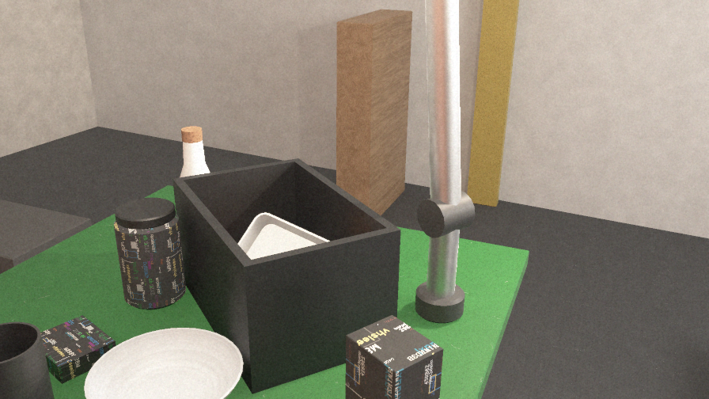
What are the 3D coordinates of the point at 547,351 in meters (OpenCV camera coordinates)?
(0.606, 0.475, 2.013)

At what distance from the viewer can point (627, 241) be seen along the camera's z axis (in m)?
2.736

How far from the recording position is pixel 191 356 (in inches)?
31.51

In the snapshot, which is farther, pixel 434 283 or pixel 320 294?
pixel 434 283

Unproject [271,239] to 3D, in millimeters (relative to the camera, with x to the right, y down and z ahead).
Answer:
(-110, 53, 853)

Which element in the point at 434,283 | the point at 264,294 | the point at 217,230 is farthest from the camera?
the point at 434,283

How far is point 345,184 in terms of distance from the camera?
2.779 m

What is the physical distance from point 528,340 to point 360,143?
106.5 cm

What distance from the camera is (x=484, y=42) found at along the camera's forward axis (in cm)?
281.0

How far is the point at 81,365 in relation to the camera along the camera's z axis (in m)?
0.783

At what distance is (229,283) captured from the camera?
2.493ft

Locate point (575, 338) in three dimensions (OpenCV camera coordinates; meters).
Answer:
(0.715, 0.449, 2.078)

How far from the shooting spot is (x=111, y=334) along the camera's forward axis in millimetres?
865

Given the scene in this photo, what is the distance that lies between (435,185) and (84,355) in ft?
1.594

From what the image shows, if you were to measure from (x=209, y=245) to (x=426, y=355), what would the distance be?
32.4cm

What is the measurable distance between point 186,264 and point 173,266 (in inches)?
1.68

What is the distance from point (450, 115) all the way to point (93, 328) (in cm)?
53.4

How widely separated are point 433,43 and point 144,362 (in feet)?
1.727

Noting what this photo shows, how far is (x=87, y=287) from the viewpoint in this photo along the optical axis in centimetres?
97.6

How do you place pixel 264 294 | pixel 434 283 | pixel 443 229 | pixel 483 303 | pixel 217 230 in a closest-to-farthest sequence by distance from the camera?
pixel 264 294
pixel 217 230
pixel 443 229
pixel 434 283
pixel 483 303

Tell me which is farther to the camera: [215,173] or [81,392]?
[215,173]

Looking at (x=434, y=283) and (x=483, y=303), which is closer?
(x=434, y=283)

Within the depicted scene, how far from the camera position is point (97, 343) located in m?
0.803
